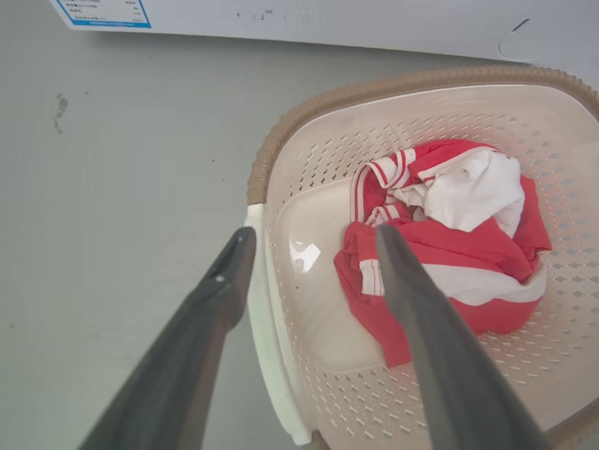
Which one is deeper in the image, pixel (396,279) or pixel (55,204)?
Pixel (55,204).
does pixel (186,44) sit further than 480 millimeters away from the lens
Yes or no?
No.
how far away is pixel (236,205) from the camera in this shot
Roughly 332 millimeters.
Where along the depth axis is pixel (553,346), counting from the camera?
Roughly 248 millimeters.
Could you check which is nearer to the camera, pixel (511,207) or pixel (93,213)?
Pixel (511,207).
